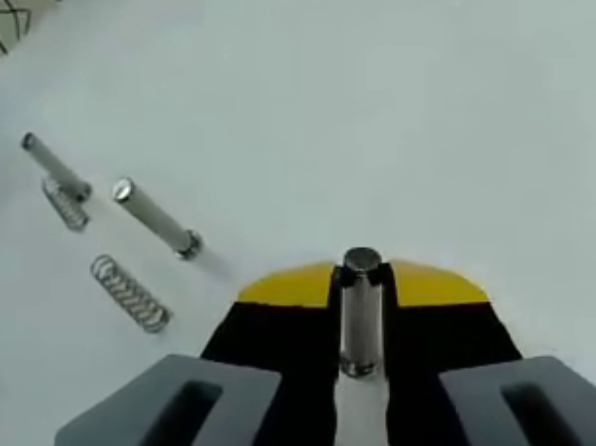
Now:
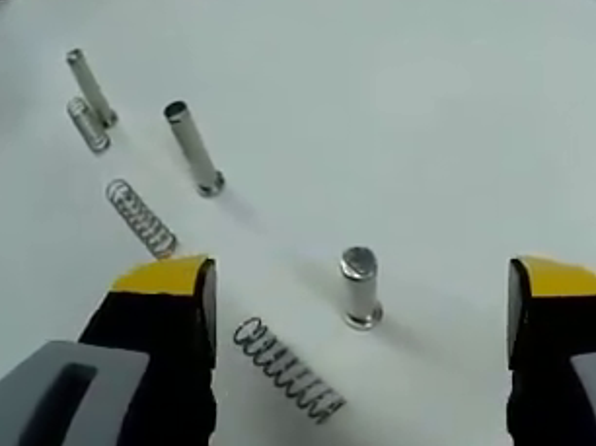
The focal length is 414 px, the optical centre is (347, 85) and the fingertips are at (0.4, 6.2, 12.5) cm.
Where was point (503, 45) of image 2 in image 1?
[480, 15]
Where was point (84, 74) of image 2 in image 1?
[46, 156]
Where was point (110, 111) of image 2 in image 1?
[83, 185]
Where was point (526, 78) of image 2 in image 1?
[512, 48]
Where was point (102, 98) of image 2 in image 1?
[71, 174]
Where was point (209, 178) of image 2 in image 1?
[183, 241]
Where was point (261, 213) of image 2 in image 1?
[244, 260]
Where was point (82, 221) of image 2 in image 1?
[75, 303]
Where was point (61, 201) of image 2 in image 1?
[52, 287]
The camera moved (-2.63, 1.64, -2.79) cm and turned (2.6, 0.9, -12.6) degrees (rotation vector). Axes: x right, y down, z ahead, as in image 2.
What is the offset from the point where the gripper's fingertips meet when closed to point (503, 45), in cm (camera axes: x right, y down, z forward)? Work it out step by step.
In image 1: (480, 15)
Lens distortion: too large to triangulate
Estimated depth ≈ 29.7 cm
Right of the camera ≈ 11.9 cm
Down from the camera ≈ -3.0 cm
Offset = (right, down, depth) - fingertips = (11.9, -3.0, 29.7) - (0.4, 6.2, 12.5) = (11.5, -9.2, 17.2) cm
Is that point where the fingertips would close? no
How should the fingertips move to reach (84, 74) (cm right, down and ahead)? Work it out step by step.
In image 1: (46, 156)
Lens distortion: too large to triangulate
Estimated depth ≈ 21.8 cm
Right of the camera ≈ -16.2 cm
Down from the camera ≈ -0.6 cm
Offset = (right, down, depth) - fingertips = (-16.2, -0.6, 21.8) - (0.4, 6.2, 12.5) = (-16.6, -6.8, 9.3) cm
Is that point where the fingertips would close? no
